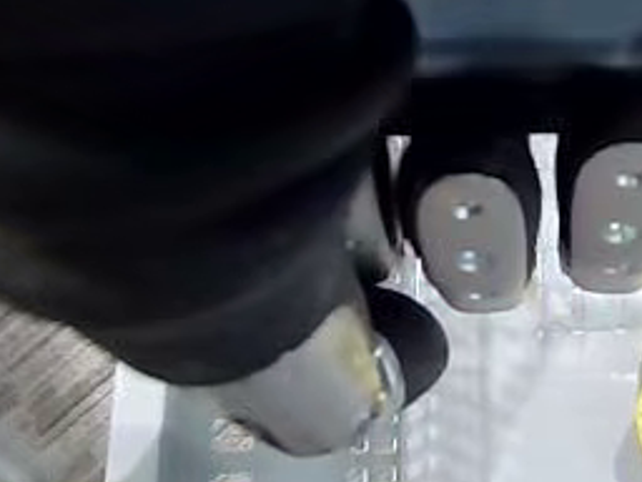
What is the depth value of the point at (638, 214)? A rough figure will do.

About 8 centimetres.

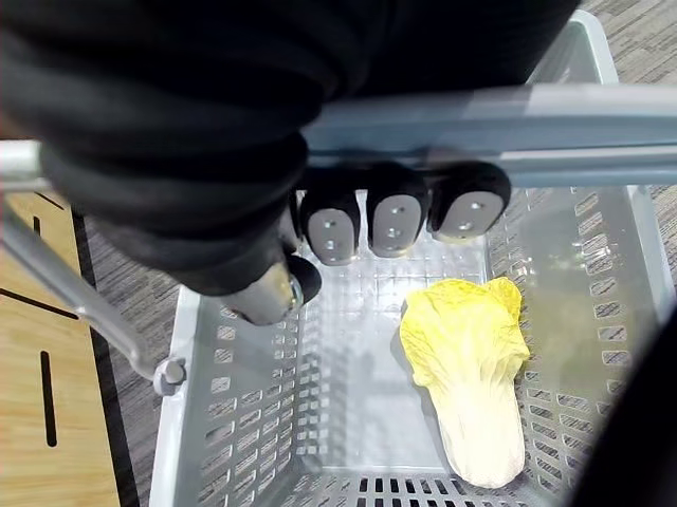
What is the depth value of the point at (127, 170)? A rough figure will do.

About 5 centimetres.

